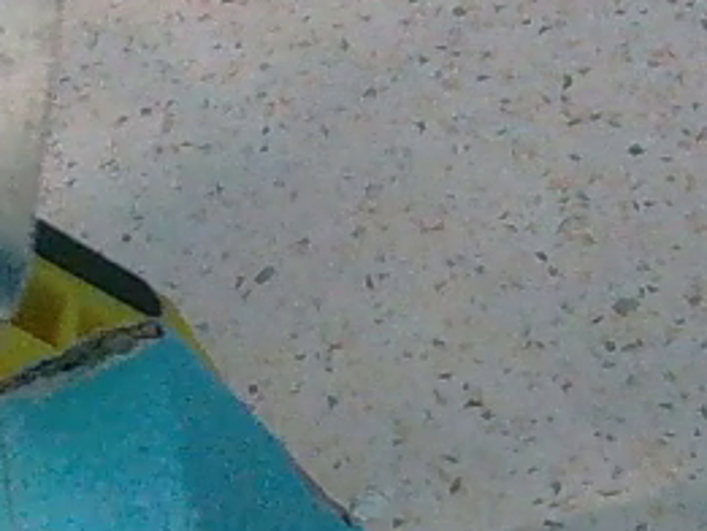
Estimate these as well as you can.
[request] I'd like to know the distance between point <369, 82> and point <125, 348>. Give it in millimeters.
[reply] 179
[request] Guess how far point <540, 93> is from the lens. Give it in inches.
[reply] 10.4
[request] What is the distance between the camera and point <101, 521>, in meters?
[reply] 0.101
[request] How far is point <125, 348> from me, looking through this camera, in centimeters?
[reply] 11.1
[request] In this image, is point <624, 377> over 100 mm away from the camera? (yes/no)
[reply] yes
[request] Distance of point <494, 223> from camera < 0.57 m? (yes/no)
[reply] yes
